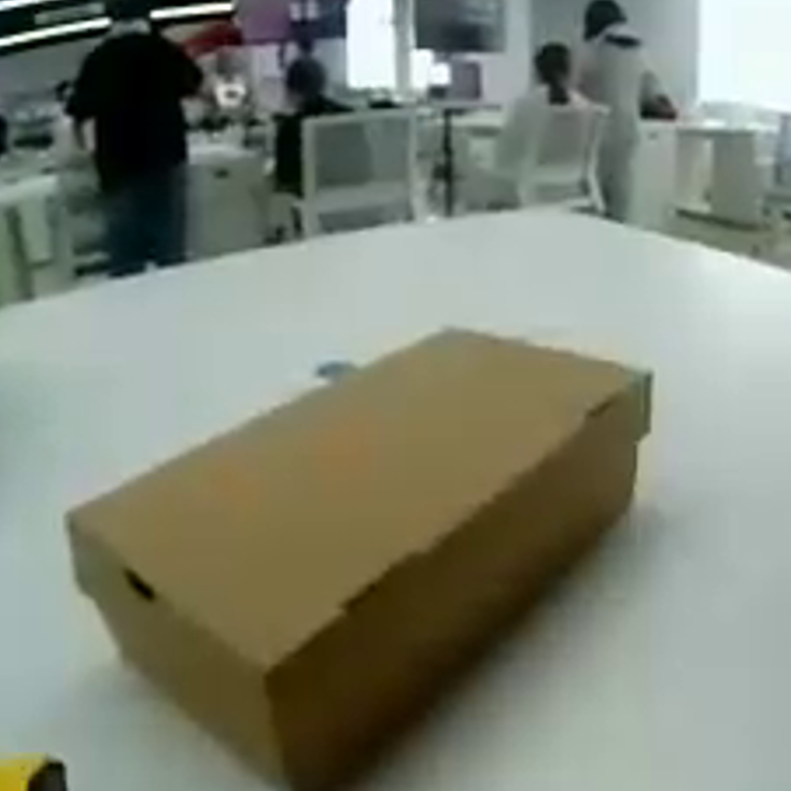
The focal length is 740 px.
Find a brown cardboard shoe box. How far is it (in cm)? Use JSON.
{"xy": [309, 568], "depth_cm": 27.7}
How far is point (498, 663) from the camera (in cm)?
35.4
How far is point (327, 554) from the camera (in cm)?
28.5
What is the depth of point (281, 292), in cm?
93.7
